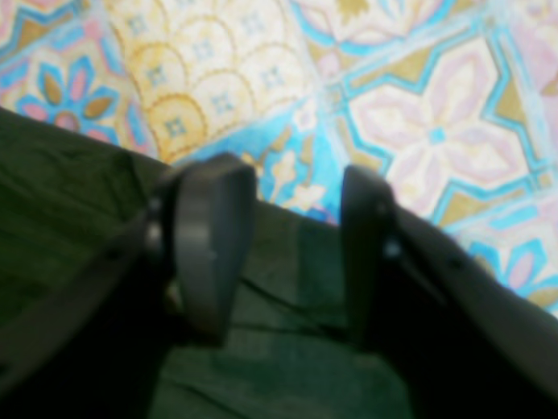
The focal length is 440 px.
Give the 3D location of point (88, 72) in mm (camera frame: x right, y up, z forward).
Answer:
(-101, 73, 234)

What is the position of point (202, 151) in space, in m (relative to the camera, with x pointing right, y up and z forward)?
(-0.039, 0.029, 0.227)

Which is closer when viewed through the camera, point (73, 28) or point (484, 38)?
point (484, 38)

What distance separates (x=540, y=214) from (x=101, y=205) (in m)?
0.208

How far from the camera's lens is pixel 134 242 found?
0.087 m

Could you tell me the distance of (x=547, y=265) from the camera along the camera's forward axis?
0.204m

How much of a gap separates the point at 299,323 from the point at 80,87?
16.8cm

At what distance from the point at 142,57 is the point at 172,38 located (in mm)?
19

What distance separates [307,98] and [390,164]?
5.1cm

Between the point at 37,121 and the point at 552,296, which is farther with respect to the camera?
the point at 37,121

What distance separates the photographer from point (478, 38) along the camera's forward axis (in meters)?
0.197

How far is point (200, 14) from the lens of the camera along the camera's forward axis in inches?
8.65

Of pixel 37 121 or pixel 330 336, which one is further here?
pixel 37 121

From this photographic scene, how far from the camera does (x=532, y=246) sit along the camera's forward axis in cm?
20.4

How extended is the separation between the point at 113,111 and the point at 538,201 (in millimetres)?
214

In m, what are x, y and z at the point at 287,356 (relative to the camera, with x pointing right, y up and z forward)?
(0.004, -0.068, 0.204)

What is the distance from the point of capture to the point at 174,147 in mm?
230

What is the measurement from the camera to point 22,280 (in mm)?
223

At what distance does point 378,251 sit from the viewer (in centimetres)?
8.6

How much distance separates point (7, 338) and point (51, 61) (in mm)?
215

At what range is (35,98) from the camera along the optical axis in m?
0.242
